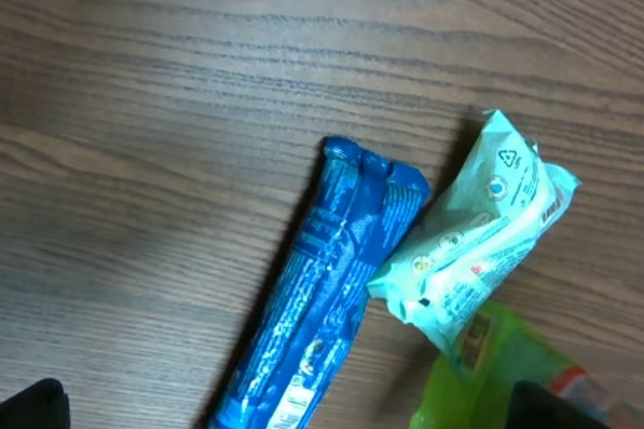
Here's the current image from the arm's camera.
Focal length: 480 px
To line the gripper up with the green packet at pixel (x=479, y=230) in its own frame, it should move 10.1 cm right and 3.1 cm down.
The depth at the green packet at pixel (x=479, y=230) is 24.3 cm.
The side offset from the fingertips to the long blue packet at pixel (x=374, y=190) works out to 4.8 cm right.
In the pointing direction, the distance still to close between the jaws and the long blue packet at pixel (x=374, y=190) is 15.9 cm.
